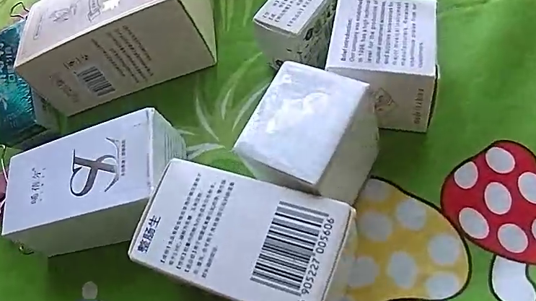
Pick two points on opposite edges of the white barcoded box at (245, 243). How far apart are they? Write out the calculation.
Real size: about 3.9 cm
Edges: (227, 298), (267, 183)
Apparent size = sqrt((267 - 227)^2 + (298 - 183)^2) = 122 px
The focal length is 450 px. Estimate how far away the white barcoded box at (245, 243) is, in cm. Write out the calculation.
Distance = focal length * real size / apparent size = 450 * 3.9 / 122 = 14.4 cm
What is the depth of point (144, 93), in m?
0.228
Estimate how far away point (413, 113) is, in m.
0.167
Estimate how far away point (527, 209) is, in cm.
15.5
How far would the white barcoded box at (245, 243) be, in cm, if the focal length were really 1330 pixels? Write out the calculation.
Distance = focal length * real size / apparent size = 1330 * 3.9 / 122 = 42.5 cm
